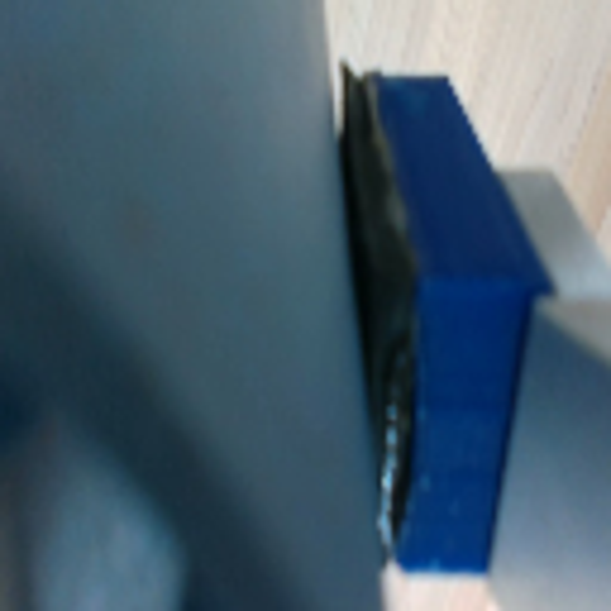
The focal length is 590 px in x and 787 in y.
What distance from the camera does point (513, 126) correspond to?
56.4 centimetres

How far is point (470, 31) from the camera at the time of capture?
524 mm

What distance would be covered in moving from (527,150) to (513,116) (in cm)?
3.2

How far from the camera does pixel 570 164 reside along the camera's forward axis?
1.908ft

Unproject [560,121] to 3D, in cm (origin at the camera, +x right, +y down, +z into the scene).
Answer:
(24.1, -12.9, 56.4)

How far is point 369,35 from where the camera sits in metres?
0.524

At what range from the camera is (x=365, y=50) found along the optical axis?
52.9 cm

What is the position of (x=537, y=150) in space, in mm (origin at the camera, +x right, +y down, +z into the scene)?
(223, -111, 575)

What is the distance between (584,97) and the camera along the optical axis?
555 millimetres

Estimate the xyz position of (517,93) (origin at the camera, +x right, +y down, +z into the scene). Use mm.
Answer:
(196, -146, 550)

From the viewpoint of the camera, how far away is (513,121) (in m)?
0.562

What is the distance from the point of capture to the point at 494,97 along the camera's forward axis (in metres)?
0.551

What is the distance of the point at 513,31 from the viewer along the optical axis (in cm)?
52.5
